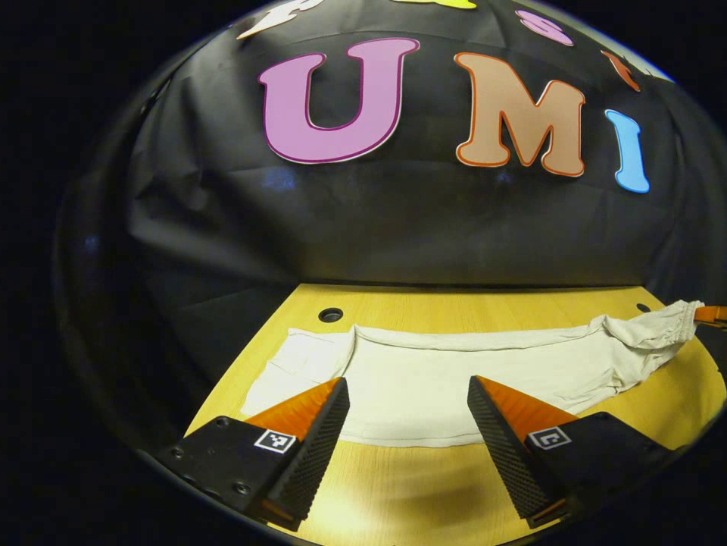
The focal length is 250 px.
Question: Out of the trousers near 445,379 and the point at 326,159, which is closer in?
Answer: The trousers near 445,379 is closer.

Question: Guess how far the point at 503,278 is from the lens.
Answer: Depth: 48.6 centimeters.

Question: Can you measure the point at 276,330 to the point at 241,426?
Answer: It's about 43.1 centimeters.

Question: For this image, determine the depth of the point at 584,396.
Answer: Approximately 20.2 centimeters.

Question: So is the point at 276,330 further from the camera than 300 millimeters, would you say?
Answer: yes

